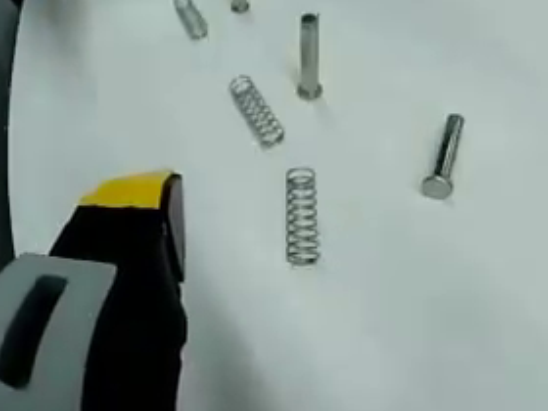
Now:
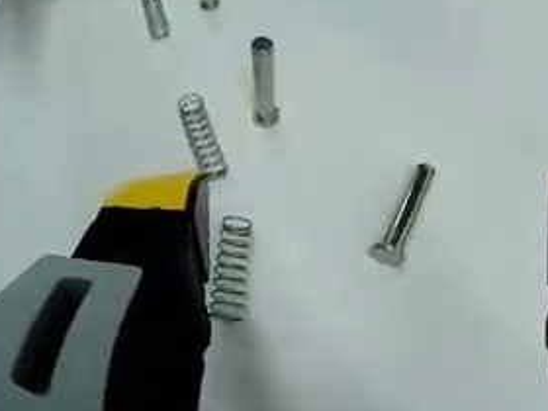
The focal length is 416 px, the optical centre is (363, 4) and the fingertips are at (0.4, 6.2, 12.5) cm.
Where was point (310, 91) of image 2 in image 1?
[344, 69]
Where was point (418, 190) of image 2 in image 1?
[453, 135]
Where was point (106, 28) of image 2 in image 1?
[146, 32]
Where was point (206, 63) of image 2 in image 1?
[245, 56]
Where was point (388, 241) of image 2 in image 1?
[437, 173]
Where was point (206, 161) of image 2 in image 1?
[263, 131]
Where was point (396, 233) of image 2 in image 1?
[441, 168]
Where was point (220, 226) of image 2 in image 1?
[285, 179]
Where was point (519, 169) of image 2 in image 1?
[537, 126]
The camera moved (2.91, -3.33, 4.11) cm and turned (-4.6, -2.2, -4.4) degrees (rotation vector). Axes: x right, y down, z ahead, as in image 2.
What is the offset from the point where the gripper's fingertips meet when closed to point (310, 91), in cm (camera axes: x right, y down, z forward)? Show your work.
Same point in image 1: (344, 69)
Lens distortion: small
Without the rotation = (344, 69) rotated by (4.6, 2.2, 4.4) degrees = (356, 34)
Shift in y = 34 - 91 = -57 px
Pixels from centre = 34 - 4 = 30 px
Depth = (focal length * move down - pixels from centre * move ahead) / shift = (416 * (-3.33) - 30 * 4.11) / (-57) = (-1385.28 - 123.3) / (-57) = -1508.58 / (-57) = 26.5 cm
Right of the camera = (x - centre x) * depth / focal length = (310 - 363) * 26.5 / 416 = -3.4 cm
Down from the camera = (y - centre y) * depth / focal length = (91 - 4) * 26.5 / 416 = 5.5 cm
From the fingertips = (right, down, depth) - fingertips = (-3.4, 5.5, 26.5) - (0.4, 6.2, 12.5) = (-3.8, -0.7, 14.0) cm
If I closed now, would that point be between the fingertips? no
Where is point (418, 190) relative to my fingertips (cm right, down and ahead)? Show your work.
Same point in image 1: (453, 135)
Lens distortion: too large to triangulate
Estimated depth ≈ 20.0 cm
Right of the camera ≈ 2.9 cm
Down from the camera ≈ 9.7 cm
From the fingertips = (right, down, depth) - fingertips = (2.9, 9.7, 20.0) - (0.4, 6.2, 12.5) = (2.5, 3.5, 7.5) cm
If I closed now, would that point be between the fingertips? no
